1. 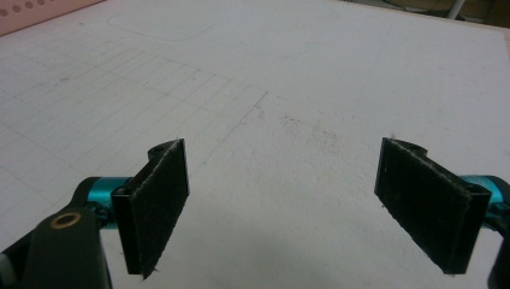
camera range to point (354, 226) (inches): 5.8
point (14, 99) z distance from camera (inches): 9.1
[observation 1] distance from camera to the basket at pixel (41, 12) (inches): 13.8
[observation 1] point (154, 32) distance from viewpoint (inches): 12.9
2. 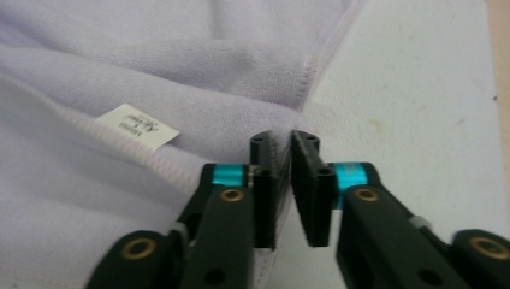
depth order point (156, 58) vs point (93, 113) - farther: point (156, 58)
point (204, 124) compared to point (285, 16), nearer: point (204, 124)
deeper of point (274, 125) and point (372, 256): point (274, 125)
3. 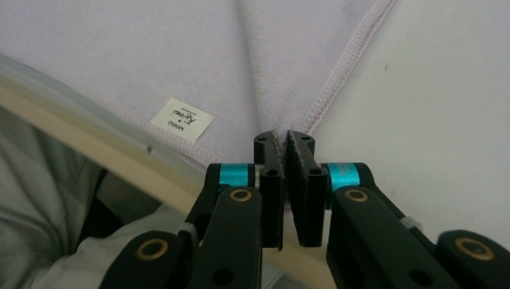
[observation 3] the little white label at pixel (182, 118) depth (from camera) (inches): 5.4
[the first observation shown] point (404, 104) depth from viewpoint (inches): 8.8
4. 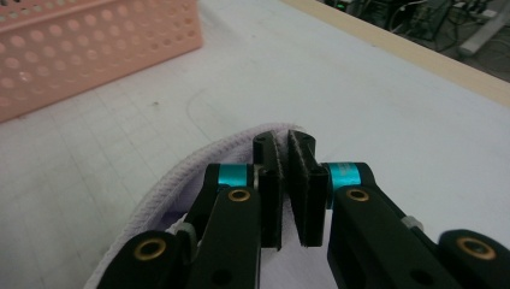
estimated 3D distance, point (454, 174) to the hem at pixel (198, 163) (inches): 8.3
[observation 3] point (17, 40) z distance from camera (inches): 7.8
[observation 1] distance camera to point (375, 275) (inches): 5.1
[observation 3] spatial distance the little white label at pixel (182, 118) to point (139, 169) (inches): 1.5
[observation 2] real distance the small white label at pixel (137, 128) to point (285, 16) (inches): 5.5
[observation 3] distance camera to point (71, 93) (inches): 6.6
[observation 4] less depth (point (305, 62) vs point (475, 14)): point (305, 62)
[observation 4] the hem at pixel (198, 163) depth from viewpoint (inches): 3.7
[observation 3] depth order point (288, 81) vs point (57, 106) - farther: point (57, 106)
